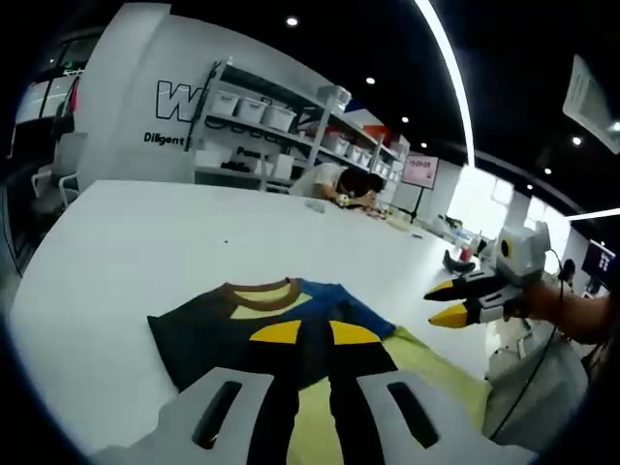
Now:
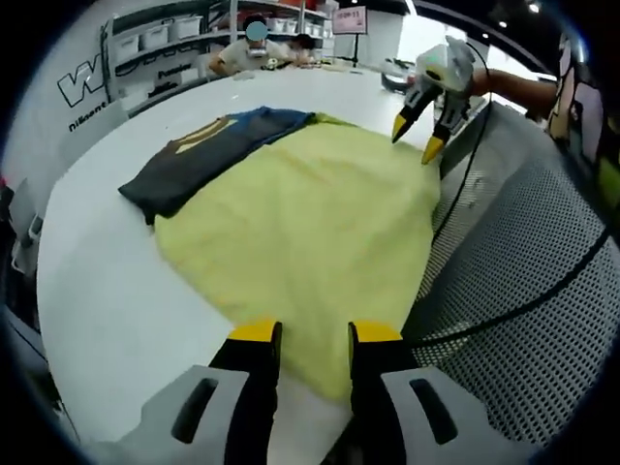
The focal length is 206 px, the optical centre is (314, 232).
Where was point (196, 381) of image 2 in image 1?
on the gripper
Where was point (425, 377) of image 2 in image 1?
on the gripper
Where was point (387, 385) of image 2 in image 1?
on the gripper
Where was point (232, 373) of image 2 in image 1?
on the gripper
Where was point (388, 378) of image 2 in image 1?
on the gripper
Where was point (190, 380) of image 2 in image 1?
on the gripper
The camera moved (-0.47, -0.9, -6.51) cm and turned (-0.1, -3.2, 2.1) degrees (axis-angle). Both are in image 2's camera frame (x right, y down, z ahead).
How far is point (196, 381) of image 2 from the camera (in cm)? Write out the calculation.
Same point in image 1: it moves with the camera, so can't triangulate
Estimated depth ≈ 4.6 cm
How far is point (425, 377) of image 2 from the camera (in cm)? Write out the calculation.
Same point in image 1: it moves with the camera, so can't triangulate
Estimated depth ≈ 4.9 cm
